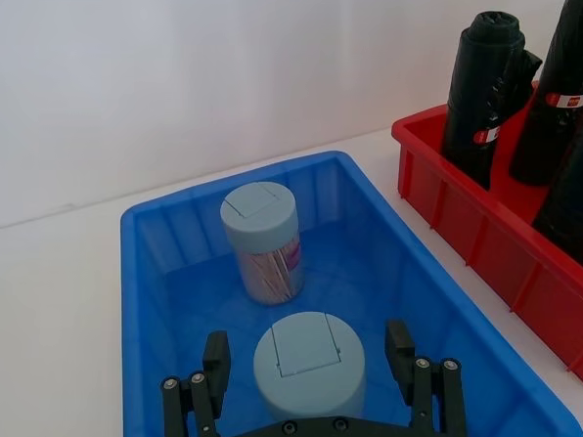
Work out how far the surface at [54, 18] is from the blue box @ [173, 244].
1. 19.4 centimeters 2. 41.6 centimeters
1
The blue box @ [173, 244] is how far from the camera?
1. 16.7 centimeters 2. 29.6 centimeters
2
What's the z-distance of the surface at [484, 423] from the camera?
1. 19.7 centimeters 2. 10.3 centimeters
1
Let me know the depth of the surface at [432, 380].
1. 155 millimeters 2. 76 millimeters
1
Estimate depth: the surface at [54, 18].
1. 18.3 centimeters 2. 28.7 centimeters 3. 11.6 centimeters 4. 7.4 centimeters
2
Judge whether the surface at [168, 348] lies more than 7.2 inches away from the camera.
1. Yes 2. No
1
